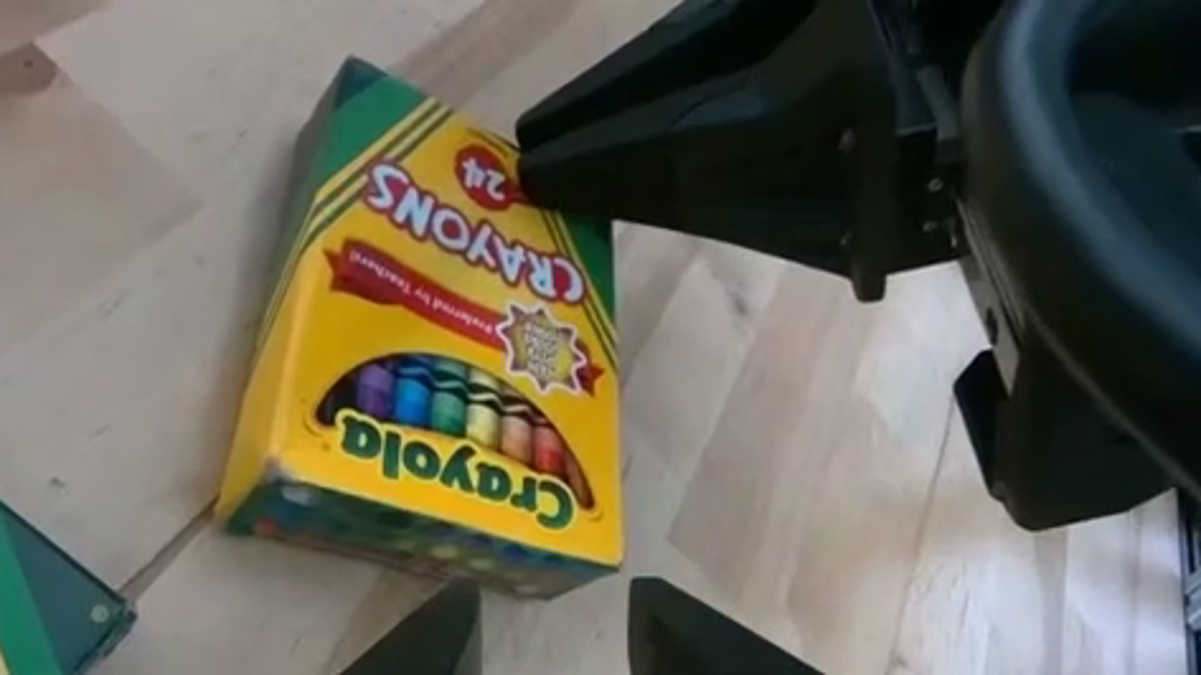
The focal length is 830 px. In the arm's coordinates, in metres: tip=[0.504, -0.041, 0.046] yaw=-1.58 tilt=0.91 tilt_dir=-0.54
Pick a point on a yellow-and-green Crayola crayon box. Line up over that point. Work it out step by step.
Yellow-and-green Crayola crayon box: pixel (425, 447)
Spot straight below the gripper: (372, 666)
Gap right in the picture ~ -0.004 m
Gap up in the picture ~ 0.034 m
Picture right, in the arm's axes = (cos(yaw), sin(yaw)) = (cos(-1.58), sin(-1.58)) = (-0.009, -1.000)
Picture up, in the arm's axes = (-sin(yaw), cos(yaw)) = (1.000, -0.009)
Move = gap right * picture right + gap up * picture up = -0.004 * (-0.009, -1.000) + 0.034 * (1.000, -0.009) = (0.034, 0.004) m
Goal = tip + move = (0.504, -0.041) + (0.034, 0.004) = (0.538, -0.037) m
Length of the move = sqrt(0.034**2 + 0.004**2) = 0.034 m
Already lined up (within 0.02 m)? 0.034 >= 0.02, so no
